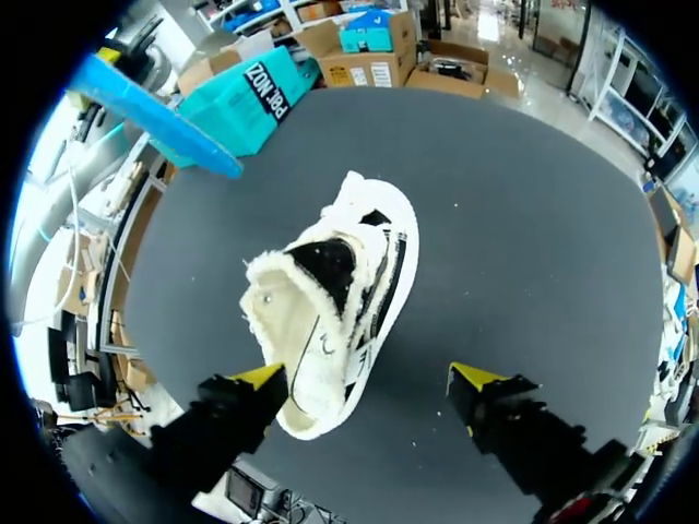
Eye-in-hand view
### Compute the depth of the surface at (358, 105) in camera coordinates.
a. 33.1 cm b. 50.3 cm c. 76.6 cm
a.

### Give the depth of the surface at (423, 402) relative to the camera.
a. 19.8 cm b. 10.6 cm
a.

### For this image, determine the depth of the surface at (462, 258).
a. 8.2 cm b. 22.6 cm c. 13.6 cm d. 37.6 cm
b.

